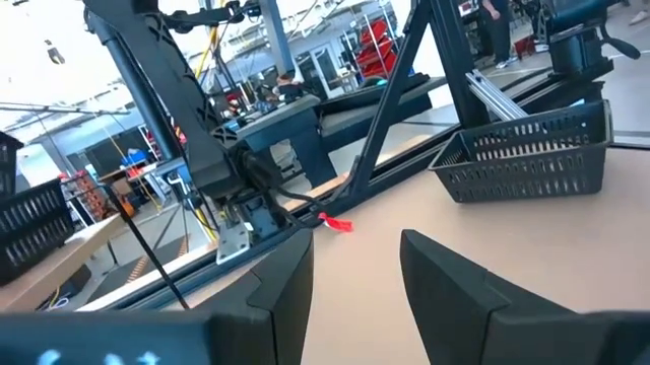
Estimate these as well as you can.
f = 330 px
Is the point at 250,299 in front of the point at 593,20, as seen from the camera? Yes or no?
Yes

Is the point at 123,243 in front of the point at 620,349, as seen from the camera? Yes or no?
No

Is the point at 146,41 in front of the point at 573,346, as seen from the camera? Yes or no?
No

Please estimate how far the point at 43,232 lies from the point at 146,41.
About 22.6 cm

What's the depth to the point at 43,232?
About 26.1 cm

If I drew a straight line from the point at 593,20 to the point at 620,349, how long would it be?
About 70.9 cm

